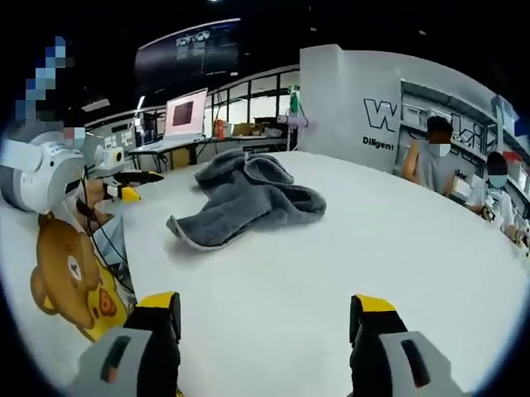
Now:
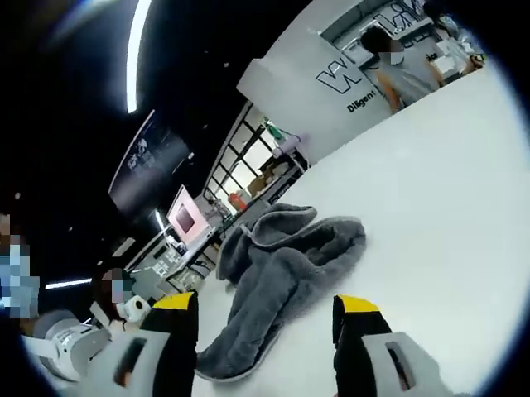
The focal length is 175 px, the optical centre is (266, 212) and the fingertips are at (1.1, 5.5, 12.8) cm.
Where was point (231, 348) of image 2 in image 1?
[211, 225]
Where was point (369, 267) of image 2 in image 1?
[318, 230]
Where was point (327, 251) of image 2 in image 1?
[298, 205]
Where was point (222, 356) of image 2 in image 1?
[200, 228]
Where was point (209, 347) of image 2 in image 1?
[191, 217]
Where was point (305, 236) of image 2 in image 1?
[289, 189]
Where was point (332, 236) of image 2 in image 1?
[307, 199]
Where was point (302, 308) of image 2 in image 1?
[270, 226]
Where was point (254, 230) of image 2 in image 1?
[250, 162]
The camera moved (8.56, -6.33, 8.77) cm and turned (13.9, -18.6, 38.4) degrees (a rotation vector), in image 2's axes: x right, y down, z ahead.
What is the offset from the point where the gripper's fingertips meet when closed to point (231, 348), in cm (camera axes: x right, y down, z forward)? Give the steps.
Same point in image 1: (211, 225)
Lens distortion: too large to triangulate
Estimated depth ≈ 15.9 cm
Right of the camera ≈ -4.2 cm
Down from the camera ≈ 16.4 cm
From the fingertips = (right, down, depth) − fingertips = (-4.2, 16.4, 15.9) − (1.1, 5.5, 12.8) = (-5.3, 10.9, 3.1) cm
Would closing now pinch that exact spot? no
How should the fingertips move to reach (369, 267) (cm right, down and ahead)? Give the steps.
Same point in image 1: (318, 230)
Lens distortion: too large to triangulate
Estimated depth ≈ 16.9 cm
Right of the camera ≈ 12.0 cm
Down from the camera ≈ 6.4 cm
From the fingertips = (right, down, depth) − fingertips = (12.0, 6.4, 16.9) − (1.1, 5.5, 12.8) = (10.9, 0.9, 4.1) cm
Would closing now pinch that exact spot? no
